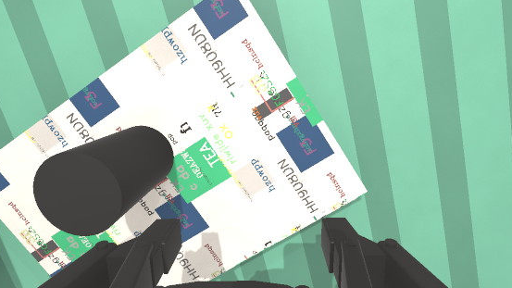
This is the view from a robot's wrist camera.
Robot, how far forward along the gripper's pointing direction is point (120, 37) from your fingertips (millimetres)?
Roughly 80 millimetres.

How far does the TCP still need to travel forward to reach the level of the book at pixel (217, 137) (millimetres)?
About 55 millimetres along the axis.

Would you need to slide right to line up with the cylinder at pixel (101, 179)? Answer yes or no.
no

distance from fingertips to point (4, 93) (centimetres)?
It measures 20.9 centimetres.

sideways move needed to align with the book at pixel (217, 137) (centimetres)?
For the book at pixel (217, 137): 2.5 centimetres left.

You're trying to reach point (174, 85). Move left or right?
Confirmed: left.

